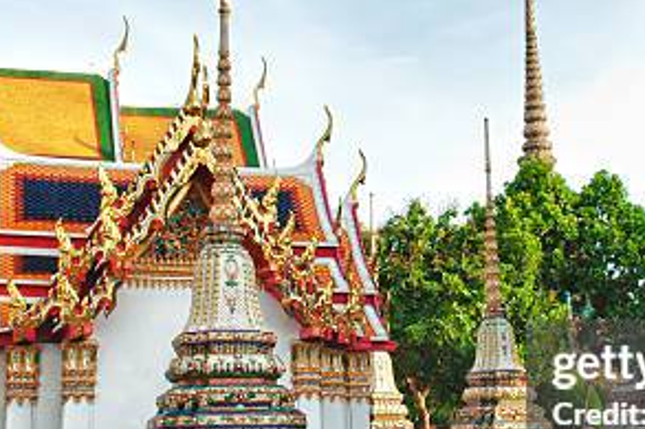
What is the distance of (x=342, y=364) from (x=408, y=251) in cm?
1865

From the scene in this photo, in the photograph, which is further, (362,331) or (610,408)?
(610,408)

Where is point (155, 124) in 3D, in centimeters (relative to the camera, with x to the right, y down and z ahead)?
(-473, -256, 3363)

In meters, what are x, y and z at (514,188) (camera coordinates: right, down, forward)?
(5.55, -0.76, 33.52)

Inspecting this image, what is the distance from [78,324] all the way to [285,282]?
8.20ft

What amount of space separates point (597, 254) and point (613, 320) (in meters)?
1.89

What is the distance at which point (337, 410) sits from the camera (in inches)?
597

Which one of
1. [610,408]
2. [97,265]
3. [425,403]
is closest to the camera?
[97,265]

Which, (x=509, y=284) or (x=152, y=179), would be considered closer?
(x=152, y=179)

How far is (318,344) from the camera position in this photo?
14.8 m

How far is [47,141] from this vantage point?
3138 centimetres

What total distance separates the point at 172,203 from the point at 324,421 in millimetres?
3551

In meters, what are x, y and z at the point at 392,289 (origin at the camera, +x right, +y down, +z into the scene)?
(2.02, 2.15, 33.31)

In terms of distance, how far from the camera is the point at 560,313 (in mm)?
31373

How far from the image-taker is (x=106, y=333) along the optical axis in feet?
46.0

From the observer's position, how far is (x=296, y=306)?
14.6m

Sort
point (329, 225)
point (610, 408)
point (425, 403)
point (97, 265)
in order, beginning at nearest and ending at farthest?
point (97, 265) < point (329, 225) < point (610, 408) < point (425, 403)

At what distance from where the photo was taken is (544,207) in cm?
3261

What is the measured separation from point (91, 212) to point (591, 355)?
15.9 meters

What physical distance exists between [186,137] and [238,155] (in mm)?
11246

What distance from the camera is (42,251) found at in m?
15.4

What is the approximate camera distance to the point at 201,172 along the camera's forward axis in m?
13.6

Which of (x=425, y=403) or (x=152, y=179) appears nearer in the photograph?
(x=152, y=179)
